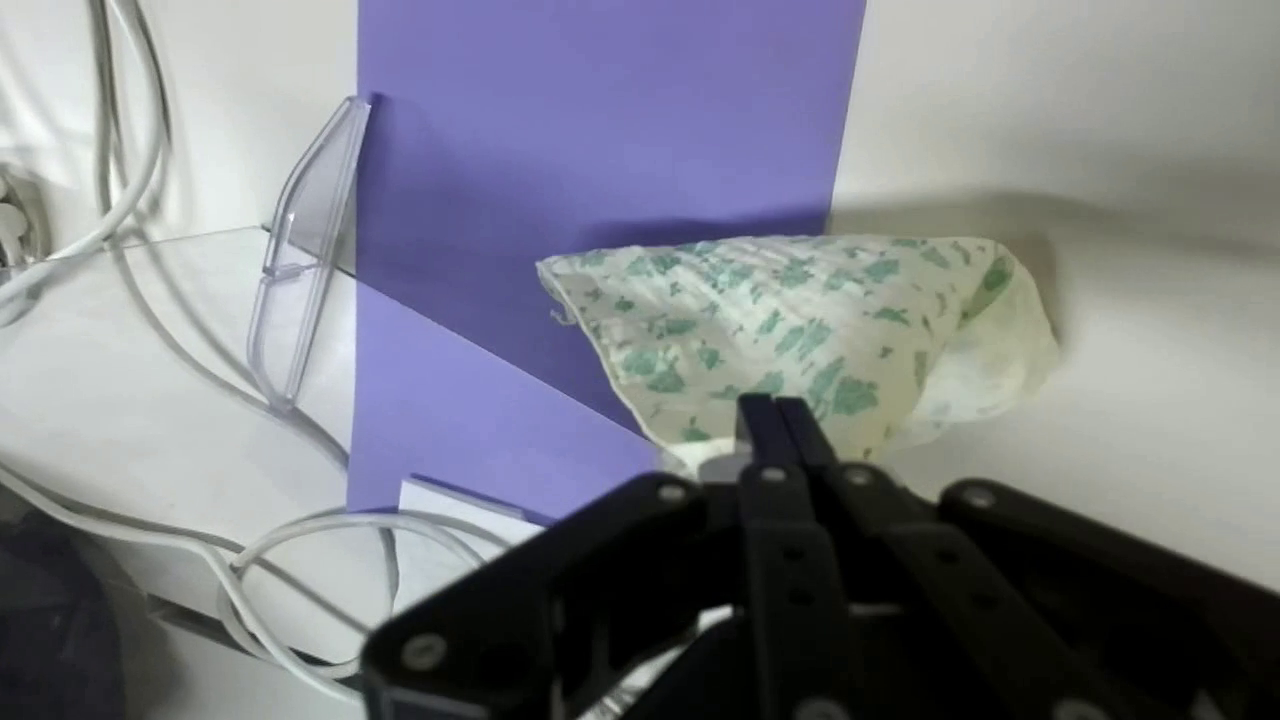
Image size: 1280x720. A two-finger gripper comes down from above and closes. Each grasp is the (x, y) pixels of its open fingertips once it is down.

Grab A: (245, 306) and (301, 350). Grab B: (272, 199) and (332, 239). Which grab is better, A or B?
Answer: B

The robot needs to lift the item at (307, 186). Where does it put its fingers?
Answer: [[268, 207], [370, 195]]

